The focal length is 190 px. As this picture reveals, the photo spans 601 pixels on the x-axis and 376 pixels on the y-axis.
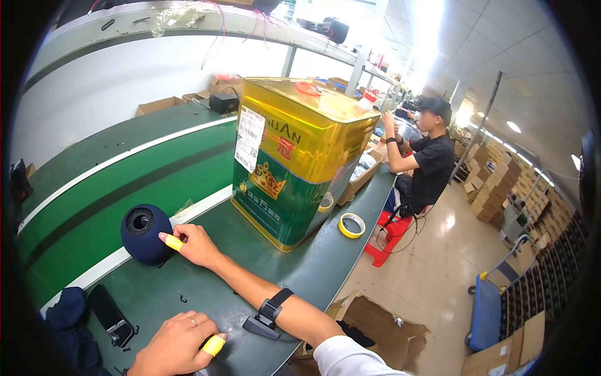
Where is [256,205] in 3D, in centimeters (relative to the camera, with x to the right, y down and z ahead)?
(-10.7, 5.7, 43.4)

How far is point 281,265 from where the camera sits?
1.442ft

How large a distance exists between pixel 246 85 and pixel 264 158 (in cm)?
14.9

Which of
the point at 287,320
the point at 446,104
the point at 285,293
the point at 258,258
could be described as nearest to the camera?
the point at 287,320

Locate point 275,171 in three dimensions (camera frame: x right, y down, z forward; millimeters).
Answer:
(-51, -17, 353)

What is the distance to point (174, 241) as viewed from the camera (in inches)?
12.31

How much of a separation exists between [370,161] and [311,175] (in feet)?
1.772

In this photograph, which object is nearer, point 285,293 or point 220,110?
point 285,293

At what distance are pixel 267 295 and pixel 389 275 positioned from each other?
1.435 meters

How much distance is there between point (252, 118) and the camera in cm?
34.3

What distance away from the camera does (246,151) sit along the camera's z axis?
38.8 centimetres

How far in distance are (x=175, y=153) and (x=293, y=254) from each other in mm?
560

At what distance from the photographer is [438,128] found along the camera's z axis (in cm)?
90.6

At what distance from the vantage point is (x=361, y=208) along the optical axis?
0.677m

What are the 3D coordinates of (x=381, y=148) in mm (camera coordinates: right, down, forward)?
(544, -225, 1236)

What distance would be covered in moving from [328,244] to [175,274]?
1.344 ft

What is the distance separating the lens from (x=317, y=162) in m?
0.297

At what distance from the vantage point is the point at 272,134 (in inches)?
12.80

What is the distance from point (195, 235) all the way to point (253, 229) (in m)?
0.171

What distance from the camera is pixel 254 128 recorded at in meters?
0.349

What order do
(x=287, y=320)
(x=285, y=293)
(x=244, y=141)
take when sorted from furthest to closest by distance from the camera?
(x=244, y=141) > (x=285, y=293) > (x=287, y=320)

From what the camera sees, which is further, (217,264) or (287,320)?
(217,264)

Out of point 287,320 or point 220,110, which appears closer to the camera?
point 287,320
